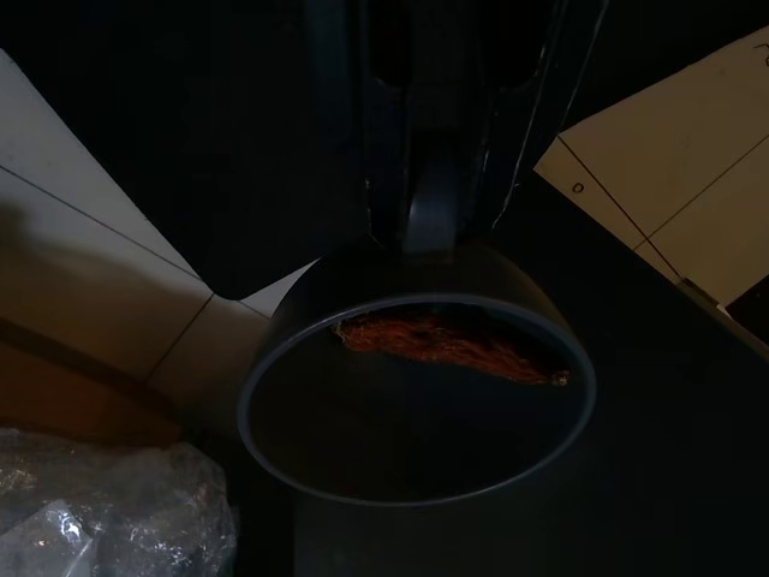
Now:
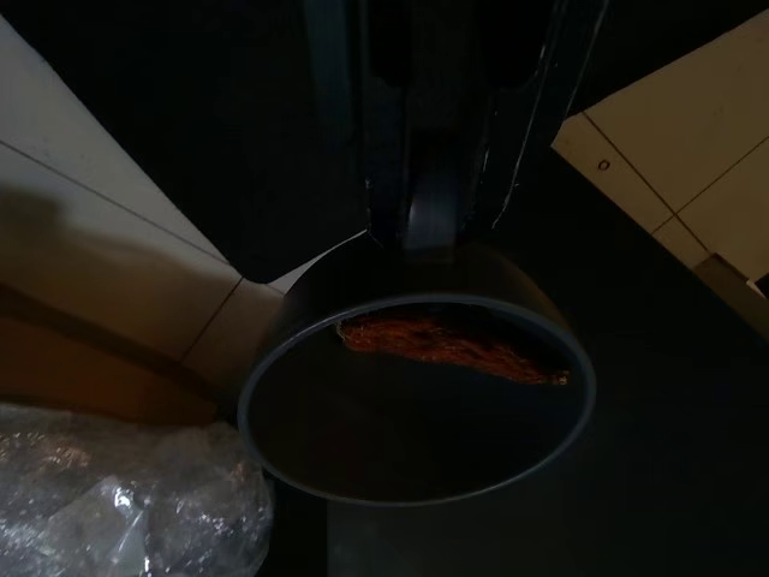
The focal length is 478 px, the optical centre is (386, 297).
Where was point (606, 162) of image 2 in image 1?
[580, 185]
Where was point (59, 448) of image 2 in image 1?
[1, 470]
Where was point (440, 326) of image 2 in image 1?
moved
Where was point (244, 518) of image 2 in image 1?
[204, 547]
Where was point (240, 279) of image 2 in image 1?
[211, 296]
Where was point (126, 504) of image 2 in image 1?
[74, 531]
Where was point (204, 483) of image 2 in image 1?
[163, 508]
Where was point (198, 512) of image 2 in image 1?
[154, 540]
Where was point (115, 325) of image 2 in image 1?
[77, 341]
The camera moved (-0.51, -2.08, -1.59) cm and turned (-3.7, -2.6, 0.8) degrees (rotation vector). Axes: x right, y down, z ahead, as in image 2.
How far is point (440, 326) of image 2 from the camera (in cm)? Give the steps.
Match in image 1: it moved, so can't triangulate
Depth by eye ≈ 13.0 cm
